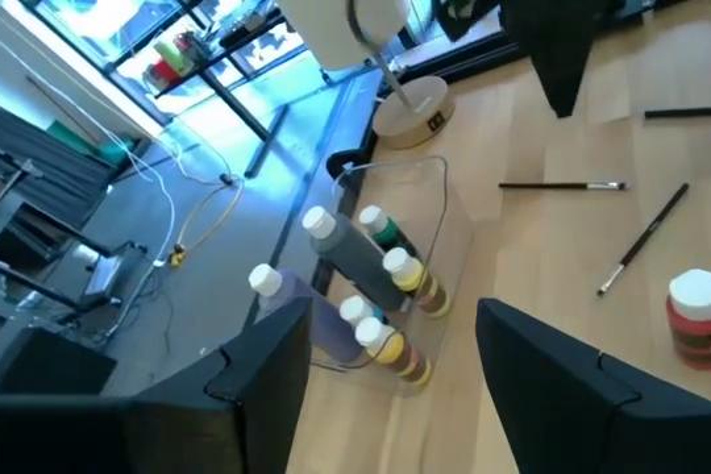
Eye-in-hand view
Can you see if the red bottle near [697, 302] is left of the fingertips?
no
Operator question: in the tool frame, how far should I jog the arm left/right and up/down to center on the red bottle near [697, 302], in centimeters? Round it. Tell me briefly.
Go 20 centimeters to the right and 7 centimeters down.
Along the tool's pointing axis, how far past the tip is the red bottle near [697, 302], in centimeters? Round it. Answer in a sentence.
The approach depth from the fingertips to the red bottle near [697, 302] is about 14 centimeters.
